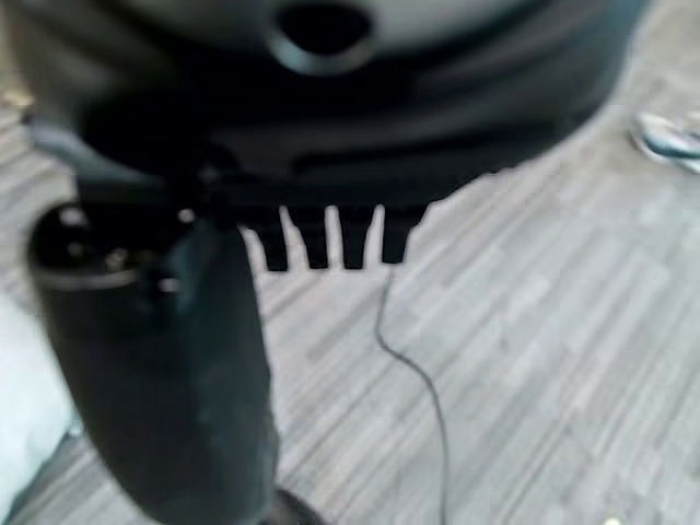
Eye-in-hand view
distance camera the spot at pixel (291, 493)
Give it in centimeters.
53.7 cm

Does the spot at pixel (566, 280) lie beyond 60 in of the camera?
no

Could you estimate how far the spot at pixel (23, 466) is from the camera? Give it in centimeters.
46.4 cm

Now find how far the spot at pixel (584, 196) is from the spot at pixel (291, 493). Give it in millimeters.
1010 mm

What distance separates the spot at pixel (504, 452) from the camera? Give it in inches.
24.3 in

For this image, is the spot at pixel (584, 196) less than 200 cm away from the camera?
yes

